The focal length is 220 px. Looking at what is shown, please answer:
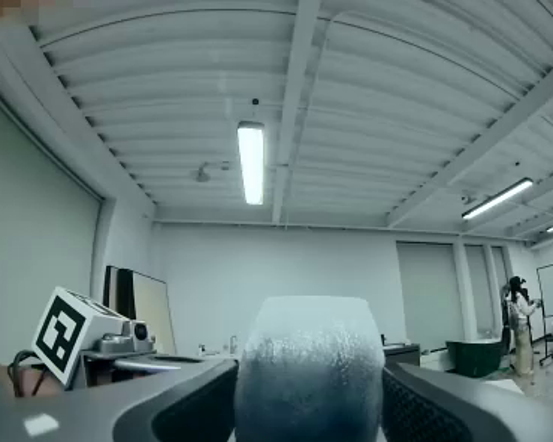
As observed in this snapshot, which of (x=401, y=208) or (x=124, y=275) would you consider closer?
(x=124, y=275)

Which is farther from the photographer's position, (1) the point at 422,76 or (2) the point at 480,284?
(2) the point at 480,284

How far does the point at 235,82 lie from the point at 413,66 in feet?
4.438

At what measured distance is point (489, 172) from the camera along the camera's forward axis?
7.485 feet

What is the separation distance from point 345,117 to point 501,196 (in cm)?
240.9

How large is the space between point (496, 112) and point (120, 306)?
14.706 ft

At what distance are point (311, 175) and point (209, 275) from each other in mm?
2161

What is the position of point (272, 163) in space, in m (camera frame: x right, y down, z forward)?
(-0.051, -0.669, 2.643)

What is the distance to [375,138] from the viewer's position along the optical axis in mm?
2128

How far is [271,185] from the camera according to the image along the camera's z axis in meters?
3.092

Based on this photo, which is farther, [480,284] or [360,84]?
[480,284]

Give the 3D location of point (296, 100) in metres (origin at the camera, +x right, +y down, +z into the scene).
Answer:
(0.128, -0.898, 1.614)

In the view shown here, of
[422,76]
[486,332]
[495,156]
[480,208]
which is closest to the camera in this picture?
[422,76]

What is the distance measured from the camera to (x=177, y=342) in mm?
3042

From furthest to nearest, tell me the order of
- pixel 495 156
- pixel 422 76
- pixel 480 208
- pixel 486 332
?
pixel 486 332, pixel 480 208, pixel 495 156, pixel 422 76

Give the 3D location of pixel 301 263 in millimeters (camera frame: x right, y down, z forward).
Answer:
(394, 693, 3622)

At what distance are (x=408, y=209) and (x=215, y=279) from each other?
3.205m

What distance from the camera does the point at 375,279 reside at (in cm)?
355.8

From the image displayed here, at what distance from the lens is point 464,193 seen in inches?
107.38

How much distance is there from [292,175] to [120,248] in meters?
2.397

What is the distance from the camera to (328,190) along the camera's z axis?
3.125 metres

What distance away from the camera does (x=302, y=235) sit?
381.9 cm

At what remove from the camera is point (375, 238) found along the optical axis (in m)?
3.882
